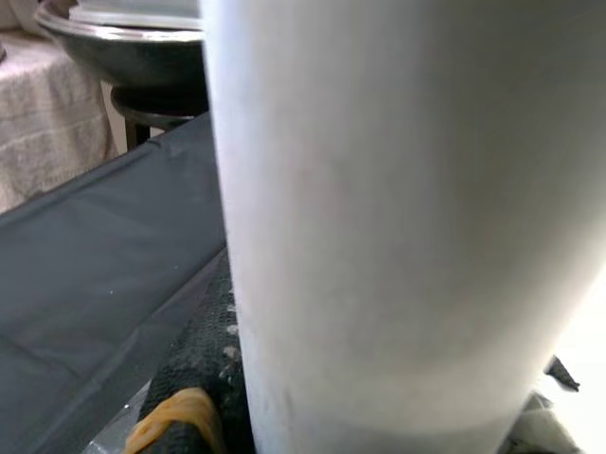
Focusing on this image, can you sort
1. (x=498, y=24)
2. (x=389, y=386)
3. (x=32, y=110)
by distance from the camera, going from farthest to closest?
(x=32, y=110) → (x=389, y=386) → (x=498, y=24)

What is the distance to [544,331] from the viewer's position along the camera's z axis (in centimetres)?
5.8

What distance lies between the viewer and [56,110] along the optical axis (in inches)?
24.35

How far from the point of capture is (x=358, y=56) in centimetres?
4.3

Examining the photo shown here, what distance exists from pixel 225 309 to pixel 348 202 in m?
0.034

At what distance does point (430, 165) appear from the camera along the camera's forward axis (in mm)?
45

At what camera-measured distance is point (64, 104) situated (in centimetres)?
62.5

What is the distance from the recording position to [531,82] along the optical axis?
0.039 meters

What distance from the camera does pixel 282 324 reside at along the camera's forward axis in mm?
62

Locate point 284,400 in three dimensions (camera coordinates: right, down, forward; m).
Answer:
(-0.003, 0.031, 0.067)

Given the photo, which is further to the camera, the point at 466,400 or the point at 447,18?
the point at 466,400

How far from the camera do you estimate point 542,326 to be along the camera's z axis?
0.057 metres

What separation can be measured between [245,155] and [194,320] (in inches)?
1.30

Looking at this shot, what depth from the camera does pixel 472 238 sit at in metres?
0.048

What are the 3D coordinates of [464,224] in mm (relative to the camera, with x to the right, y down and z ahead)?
(20, 0, 48)

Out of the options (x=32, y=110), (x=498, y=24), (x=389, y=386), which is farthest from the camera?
(x=32, y=110)

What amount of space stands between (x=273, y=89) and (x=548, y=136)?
1.26 inches

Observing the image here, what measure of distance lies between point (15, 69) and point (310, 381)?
2.269 feet

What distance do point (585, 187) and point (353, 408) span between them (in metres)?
0.049

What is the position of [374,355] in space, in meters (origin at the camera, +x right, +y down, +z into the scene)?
(0.011, 0.021, 0.061)

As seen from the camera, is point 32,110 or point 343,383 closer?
point 343,383

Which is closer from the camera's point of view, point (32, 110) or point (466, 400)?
point (466, 400)

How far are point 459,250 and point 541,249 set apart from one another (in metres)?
0.010
